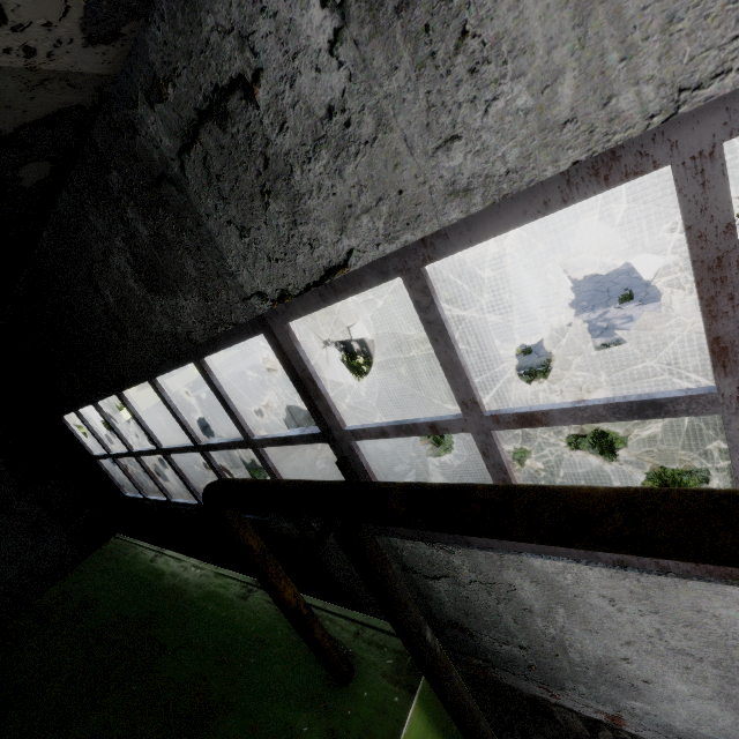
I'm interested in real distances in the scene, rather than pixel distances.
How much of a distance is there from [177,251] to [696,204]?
335 cm

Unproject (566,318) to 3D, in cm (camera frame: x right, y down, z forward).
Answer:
(699, -183, 1312)

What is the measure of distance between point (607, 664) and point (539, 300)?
14999 millimetres

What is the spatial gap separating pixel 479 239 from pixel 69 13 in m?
2.43

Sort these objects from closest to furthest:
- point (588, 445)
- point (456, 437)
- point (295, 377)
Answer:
1. point (295, 377)
2. point (588, 445)
3. point (456, 437)

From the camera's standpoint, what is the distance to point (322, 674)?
92.6 inches

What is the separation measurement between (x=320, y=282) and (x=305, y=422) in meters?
12.5

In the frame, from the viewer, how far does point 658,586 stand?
7.82 ft

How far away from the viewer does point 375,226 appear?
2.11 m

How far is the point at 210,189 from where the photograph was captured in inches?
102

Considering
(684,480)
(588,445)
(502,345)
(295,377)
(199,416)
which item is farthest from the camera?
(199,416)

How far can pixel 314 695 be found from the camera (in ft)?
7.41

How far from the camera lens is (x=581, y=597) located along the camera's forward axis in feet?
9.15

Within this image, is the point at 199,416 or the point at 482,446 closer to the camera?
the point at 482,446

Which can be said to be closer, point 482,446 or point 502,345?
point 482,446

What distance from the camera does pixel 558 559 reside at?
8.97 ft

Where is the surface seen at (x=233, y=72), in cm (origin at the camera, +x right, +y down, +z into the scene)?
(-76, -166, 206)

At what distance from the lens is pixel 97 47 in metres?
2.20

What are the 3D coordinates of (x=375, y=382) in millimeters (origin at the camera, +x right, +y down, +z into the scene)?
(269, 562, 15648)

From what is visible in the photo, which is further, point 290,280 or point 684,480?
point 684,480

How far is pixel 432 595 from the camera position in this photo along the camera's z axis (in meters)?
3.87

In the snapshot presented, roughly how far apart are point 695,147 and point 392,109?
124 centimetres

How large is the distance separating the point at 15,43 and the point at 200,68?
2.93ft
